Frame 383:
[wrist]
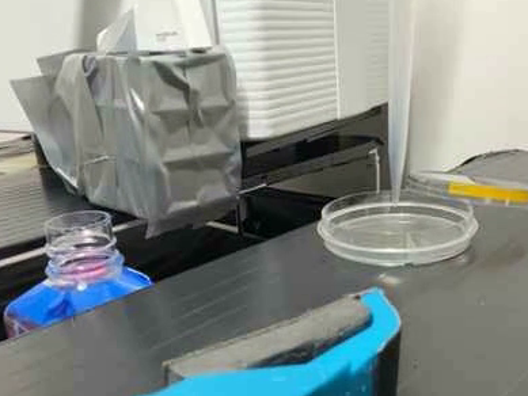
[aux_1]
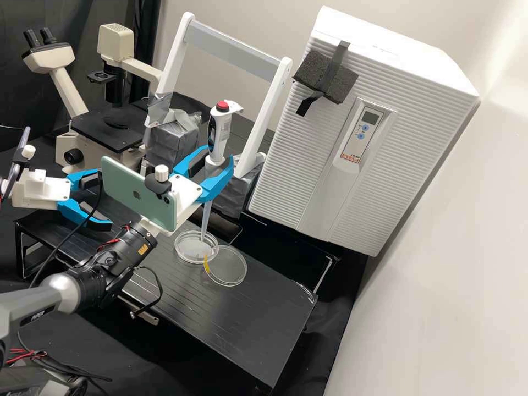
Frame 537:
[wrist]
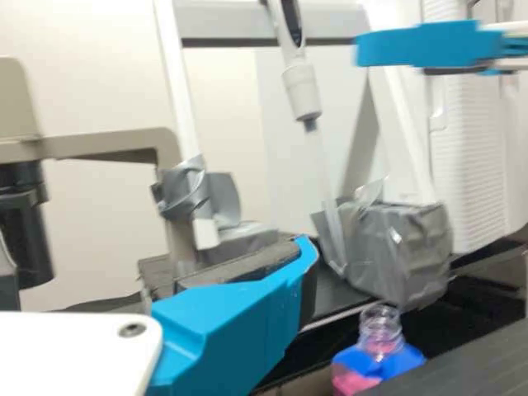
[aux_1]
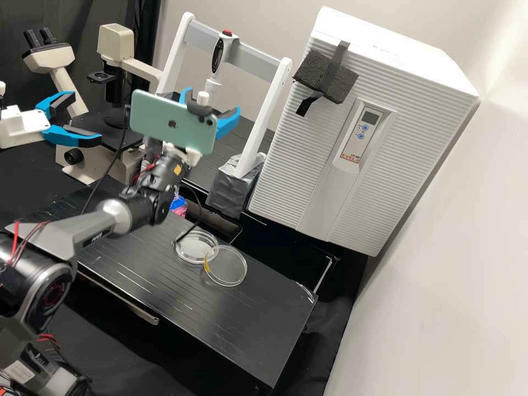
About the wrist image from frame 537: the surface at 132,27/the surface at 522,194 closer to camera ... The surface at 522,194
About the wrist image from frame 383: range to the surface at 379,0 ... 64.5 centimetres
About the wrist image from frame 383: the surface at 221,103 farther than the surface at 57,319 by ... 15.4 centimetres
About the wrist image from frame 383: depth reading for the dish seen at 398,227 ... 37.5 centimetres
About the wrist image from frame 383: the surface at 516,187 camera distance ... 36.4 centimetres
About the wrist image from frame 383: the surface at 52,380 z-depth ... 23.6 centimetres
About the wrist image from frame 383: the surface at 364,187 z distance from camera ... 72.5 centimetres
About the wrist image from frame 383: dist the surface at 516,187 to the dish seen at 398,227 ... 7.7 centimetres
